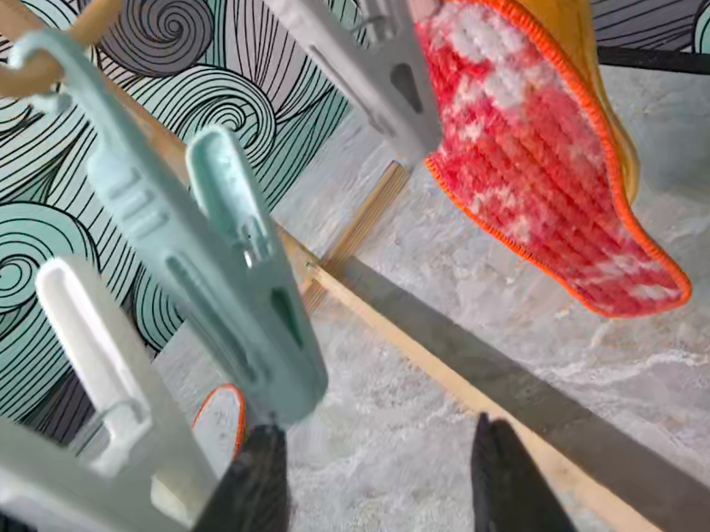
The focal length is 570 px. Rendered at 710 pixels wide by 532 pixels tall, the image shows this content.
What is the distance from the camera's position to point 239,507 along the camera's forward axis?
0.263 ft

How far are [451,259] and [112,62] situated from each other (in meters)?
0.467

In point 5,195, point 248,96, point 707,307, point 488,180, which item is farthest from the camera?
point 248,96

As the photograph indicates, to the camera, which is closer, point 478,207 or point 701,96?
point 478,207

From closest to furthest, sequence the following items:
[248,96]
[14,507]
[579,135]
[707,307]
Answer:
[14,507] → [579,135] → [707,307] → [248,96]

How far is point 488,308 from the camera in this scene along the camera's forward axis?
462 millimetres

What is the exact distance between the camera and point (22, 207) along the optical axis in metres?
0.687

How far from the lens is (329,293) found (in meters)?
0.606

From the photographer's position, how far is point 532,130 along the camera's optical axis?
0.793ft

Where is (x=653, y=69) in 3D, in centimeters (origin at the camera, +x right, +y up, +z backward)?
(25.6, 15.8, -46.9)

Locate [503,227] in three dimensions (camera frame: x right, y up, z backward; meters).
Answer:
(0.075, 0.020, -0.288)

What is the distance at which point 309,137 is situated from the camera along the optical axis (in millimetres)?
829

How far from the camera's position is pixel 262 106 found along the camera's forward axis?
780mm

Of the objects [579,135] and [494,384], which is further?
[494,384]

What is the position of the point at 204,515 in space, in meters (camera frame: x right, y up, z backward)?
(-0.019, -0.028, -0.078)

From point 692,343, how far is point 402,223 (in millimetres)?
296

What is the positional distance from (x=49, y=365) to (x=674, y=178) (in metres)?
0.735

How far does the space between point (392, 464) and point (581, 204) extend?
0.260 metres

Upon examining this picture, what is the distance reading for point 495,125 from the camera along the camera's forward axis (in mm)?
248

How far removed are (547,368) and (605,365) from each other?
0.129ft

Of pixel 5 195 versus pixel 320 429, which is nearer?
pixel 320 429

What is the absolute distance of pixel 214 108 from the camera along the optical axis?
750mm

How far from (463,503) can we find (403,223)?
263 millimetres
